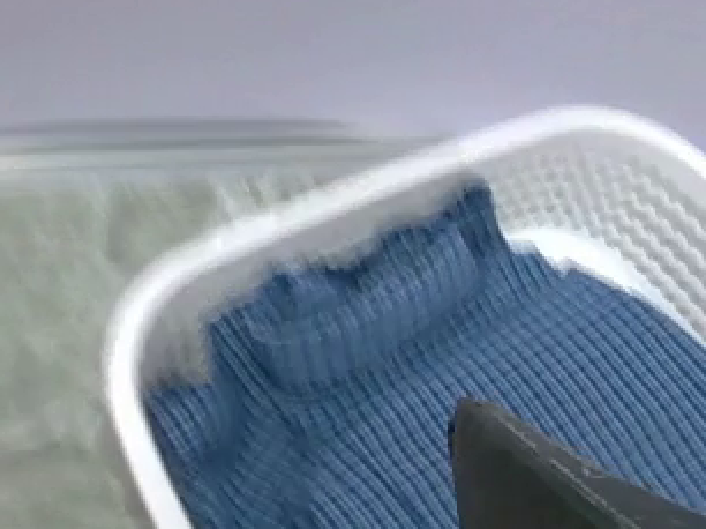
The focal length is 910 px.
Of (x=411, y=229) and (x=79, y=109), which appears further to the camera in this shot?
(x=79, y=109)

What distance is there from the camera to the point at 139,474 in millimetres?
340

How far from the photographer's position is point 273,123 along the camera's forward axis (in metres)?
0.56

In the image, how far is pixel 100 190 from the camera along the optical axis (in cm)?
52.0

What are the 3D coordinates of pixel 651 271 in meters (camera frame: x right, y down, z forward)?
(0.170, 0.005, 0.545)

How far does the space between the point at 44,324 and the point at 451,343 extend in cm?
21.1

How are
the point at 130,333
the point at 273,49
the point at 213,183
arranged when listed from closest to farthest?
the point at 130,333, the point at 273,49, the point at 213,183

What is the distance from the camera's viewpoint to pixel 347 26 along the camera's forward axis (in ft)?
1.62

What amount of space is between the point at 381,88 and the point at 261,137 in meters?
0.08

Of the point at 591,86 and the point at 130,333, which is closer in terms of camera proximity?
the point at 130,333

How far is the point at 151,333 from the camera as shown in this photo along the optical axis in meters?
0.38

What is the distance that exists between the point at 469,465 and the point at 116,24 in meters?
0.37

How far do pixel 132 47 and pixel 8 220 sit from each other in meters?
0.12

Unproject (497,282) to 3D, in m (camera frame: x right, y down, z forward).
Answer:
(0.077, 0.011, 0.506)

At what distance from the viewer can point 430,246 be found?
0.46 metres

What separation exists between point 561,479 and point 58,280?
41.3cm

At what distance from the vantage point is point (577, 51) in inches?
21.70

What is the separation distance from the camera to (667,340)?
46.8 centimetres

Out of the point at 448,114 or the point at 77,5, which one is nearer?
the point at 77,5

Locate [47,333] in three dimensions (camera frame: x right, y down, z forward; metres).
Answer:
(-0.160, 0.036, 0.458)

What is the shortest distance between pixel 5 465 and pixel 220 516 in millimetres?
109

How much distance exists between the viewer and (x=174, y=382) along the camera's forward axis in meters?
0.40

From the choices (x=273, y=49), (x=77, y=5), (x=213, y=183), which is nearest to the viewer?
(x=77, y=5)
